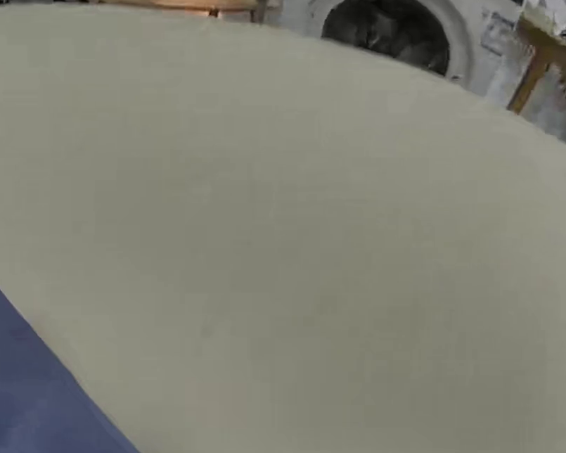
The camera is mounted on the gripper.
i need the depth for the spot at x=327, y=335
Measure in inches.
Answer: About 6.8 inches.
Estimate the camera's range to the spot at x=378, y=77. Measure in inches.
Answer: About 19.4 inches.
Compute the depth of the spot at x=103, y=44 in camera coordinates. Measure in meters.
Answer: About 0.403 meters.
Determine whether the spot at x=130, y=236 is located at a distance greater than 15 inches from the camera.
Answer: No.
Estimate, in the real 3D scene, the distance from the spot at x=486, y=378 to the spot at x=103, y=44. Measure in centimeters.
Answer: About 46.4 centimeters.
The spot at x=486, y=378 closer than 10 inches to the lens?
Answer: Yes.
